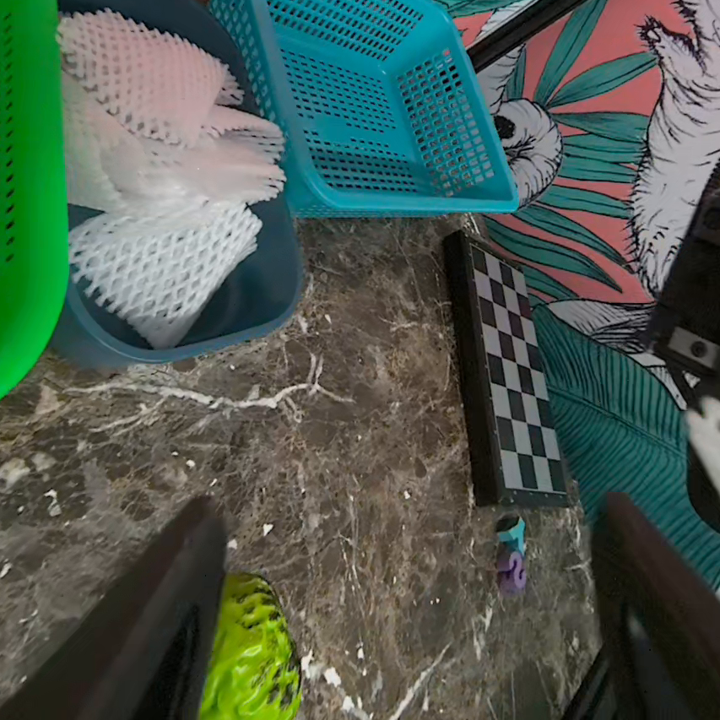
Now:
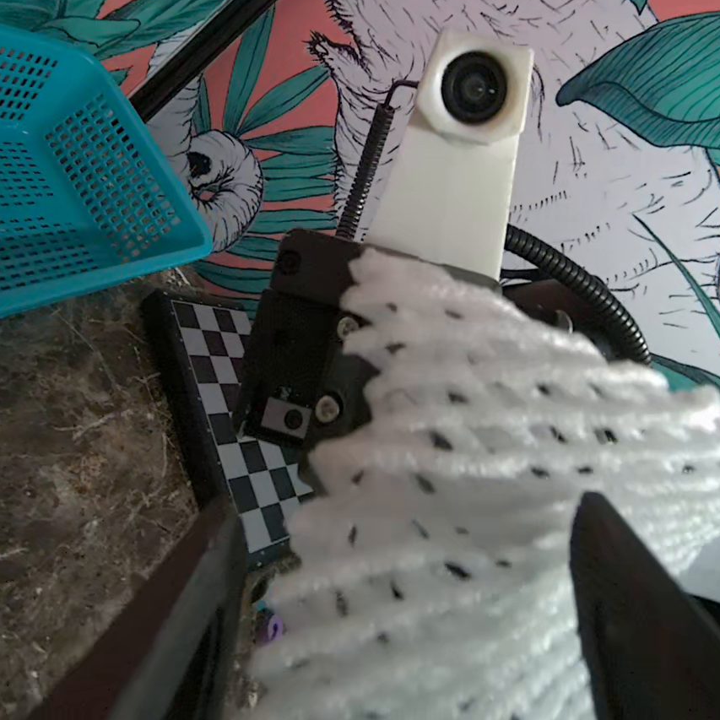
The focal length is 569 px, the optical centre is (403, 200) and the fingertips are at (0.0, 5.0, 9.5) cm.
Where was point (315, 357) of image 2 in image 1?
out of view
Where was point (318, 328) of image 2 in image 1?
out of view
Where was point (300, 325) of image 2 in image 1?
out of view
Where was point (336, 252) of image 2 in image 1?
out of view
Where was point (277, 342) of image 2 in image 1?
[697, 282]
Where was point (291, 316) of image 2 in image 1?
[713, 263]
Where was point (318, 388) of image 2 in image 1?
out of view
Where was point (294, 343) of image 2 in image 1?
[713, 287]
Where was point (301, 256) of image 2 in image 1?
out of view
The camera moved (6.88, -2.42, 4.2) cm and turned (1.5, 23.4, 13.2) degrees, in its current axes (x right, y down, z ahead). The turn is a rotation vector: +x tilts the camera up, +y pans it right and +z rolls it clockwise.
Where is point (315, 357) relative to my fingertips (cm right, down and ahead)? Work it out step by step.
Match in image 1: out of view, so can't triangulate
Depth by eye ≈ 18.3 cm
Right of the camera ≈ -2.9 cm
Down from the camera ≈ 4.7 cm
From the fingertips = (right, down, depth) - fingertips = (-2.9, 4.7, 18.3) - (0.0, 5.0, 9.5) = (-2.9, -0.3, 8.8) cm
Is that point where the fingertips would close? no
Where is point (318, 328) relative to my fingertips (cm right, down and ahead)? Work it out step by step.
Match in image 1: out of view, so can't triangulate
Depth by eye ≈ 18.3 cm
Right of the camera ≈ -2.7 cm
Down from the camera ≈ 3.9 cm
From the fingertips = (right, down, depth) - fingertips = (-2.7, 3.9, 18.3) - (0.0, 5.0, 9.5) = (-2.7, -1.1, 8.8) cm
Is that point where the fingertips would close? no
